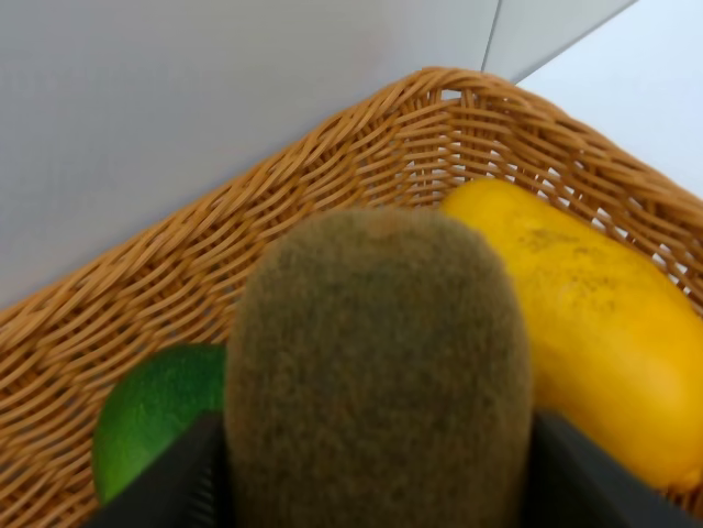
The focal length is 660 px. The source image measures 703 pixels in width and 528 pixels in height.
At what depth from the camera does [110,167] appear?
249 millimetres

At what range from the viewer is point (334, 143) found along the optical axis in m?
0.291

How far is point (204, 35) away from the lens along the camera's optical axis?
0.786 feet

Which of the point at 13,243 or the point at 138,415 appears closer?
the point at 138,415

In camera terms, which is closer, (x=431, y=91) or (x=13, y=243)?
(x=13, y=243)

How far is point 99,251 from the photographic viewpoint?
27.2 centimetres

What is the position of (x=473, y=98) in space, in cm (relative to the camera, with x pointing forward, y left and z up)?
(30.8, -5.3, 7.7)

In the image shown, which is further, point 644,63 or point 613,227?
point 644,63

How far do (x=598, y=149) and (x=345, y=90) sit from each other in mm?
115

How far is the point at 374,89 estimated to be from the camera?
1.059 feet

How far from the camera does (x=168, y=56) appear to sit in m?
0.235

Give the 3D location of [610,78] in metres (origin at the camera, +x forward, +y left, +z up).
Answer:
(0.386, -0.145, 0.107)

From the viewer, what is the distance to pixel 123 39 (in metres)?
0.220

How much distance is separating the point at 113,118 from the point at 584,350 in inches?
7.10

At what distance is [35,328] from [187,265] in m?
0.058

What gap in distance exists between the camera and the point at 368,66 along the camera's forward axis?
12.20 inches
